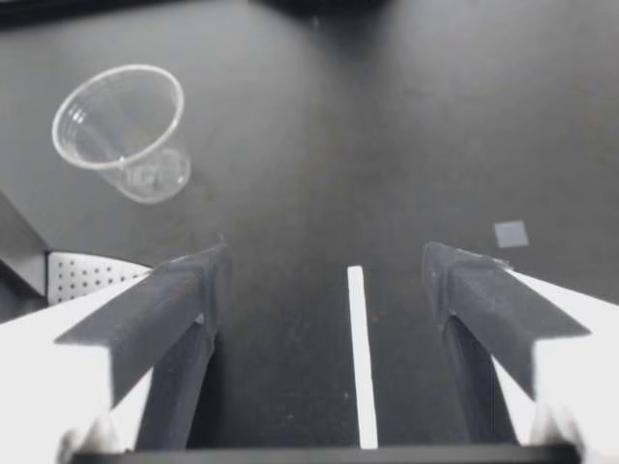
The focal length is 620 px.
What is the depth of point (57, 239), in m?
0.453
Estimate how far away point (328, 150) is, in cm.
45.8
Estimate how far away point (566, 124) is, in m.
0.438
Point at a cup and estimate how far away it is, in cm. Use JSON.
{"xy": [114, 126], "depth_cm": 46.0}
